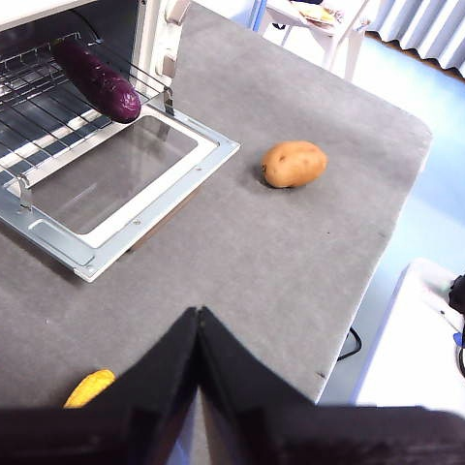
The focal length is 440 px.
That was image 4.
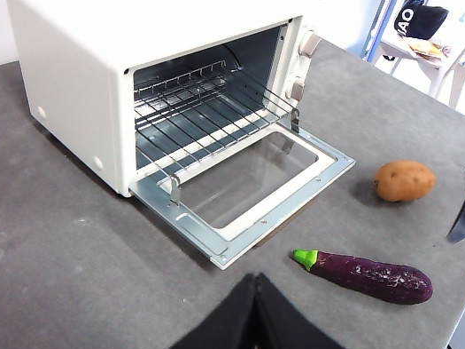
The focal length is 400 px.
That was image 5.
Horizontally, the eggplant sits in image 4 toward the left.
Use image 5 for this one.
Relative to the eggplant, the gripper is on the left.
